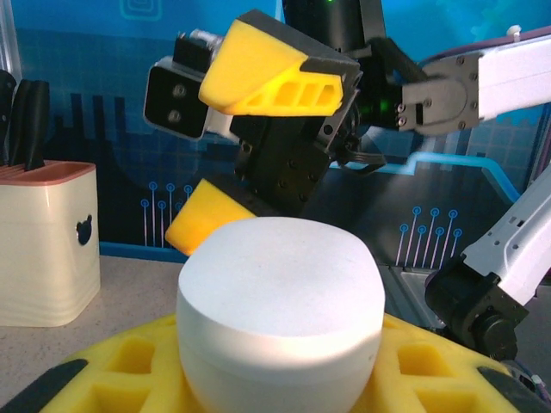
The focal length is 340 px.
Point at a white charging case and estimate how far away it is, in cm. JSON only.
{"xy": [280, 311], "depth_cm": 5.3}
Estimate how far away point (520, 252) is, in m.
0.329
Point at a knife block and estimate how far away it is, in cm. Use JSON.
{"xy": [48, 206], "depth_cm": 39.5}
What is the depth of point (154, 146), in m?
0.661
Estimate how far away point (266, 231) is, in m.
0.080
